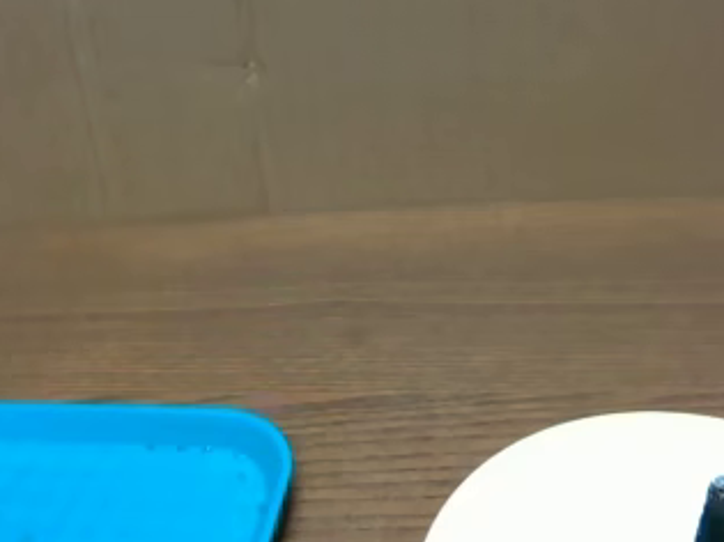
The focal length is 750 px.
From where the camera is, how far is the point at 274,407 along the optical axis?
16.26 inches

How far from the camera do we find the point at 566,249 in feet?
1.789

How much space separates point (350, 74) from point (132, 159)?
20.8cm

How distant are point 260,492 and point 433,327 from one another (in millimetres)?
165

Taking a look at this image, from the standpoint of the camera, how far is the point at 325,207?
2.104 feet

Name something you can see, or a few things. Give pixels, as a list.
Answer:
- plate (688, 520)

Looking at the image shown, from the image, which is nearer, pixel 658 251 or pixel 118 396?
pixel 118 396

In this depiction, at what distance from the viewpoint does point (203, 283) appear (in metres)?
0.548

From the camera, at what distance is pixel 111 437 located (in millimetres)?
393

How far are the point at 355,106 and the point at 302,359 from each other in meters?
0.239

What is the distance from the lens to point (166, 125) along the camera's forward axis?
0.624 meters

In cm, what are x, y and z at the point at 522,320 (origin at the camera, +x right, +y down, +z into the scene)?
(10.0, 3.0, 47.0)

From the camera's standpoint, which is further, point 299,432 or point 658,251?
point 658,251

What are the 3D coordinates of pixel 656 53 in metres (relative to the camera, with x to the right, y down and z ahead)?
(0.219, -0.162, 0.555)

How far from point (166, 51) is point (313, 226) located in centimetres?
18.7

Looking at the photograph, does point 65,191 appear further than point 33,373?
Yes

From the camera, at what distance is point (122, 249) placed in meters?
0.614

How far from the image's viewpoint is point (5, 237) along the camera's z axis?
2.175 feet
